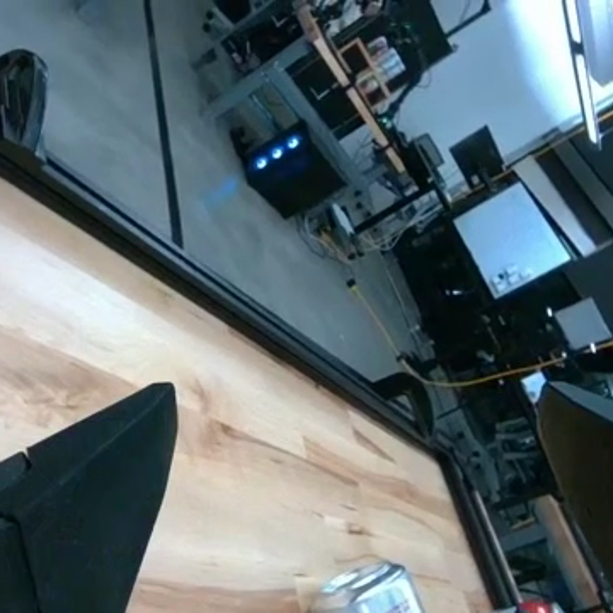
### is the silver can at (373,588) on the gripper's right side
Yes

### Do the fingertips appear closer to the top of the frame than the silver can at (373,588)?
Yes.

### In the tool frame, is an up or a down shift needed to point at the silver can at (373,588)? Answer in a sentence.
For pointing at the silver can at (373,588), the required vertical shift in the gripper frame is down.

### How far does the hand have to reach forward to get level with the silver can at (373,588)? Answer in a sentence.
Along the tool axis, the silver can at (373,588) sits beyond the tool tip by 16.1 cm.

